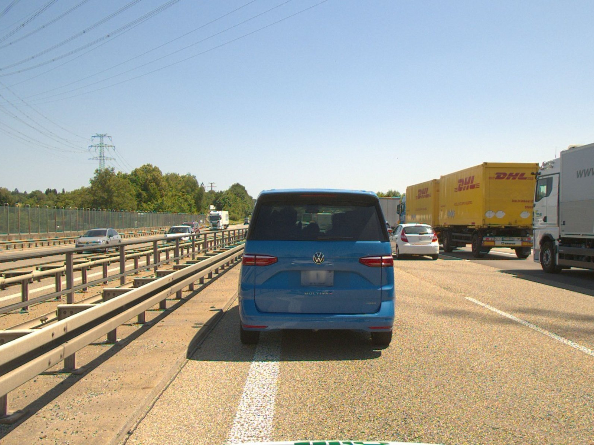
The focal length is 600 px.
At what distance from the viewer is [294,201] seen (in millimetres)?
6914

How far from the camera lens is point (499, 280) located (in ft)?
52.6

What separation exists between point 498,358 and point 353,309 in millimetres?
1733

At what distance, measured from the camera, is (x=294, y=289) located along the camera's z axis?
22.3 feet

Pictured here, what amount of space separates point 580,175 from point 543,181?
287 cm

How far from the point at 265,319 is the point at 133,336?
6.19 feet

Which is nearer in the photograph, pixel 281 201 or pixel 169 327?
pixel 281 201

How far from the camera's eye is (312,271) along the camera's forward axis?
6.81m

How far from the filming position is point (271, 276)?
6838mm

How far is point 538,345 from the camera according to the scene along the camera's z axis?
292 inches

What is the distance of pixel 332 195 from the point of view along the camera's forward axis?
22.6 feet

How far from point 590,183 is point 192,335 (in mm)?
13027

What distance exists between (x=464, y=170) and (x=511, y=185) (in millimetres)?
3102

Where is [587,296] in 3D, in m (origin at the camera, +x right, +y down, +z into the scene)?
(6.15, 1.49, 12.56)

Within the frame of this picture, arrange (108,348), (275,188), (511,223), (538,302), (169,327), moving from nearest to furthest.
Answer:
(108,348)
(275,188)
(169,327)
(538,302)
(511,223)

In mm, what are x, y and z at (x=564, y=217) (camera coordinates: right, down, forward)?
(8045, -153, 17862)

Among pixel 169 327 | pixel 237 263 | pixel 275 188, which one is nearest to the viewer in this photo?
pixel 275 188

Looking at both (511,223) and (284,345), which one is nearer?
(284,345)

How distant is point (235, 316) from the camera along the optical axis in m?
9.61

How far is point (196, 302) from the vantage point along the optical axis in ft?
35.4

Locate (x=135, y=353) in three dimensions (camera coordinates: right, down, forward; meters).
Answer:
(-1.75, 1.36, 6.55)

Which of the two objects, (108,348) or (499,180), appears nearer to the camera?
(108,348)

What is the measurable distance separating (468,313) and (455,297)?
2129 millimetres
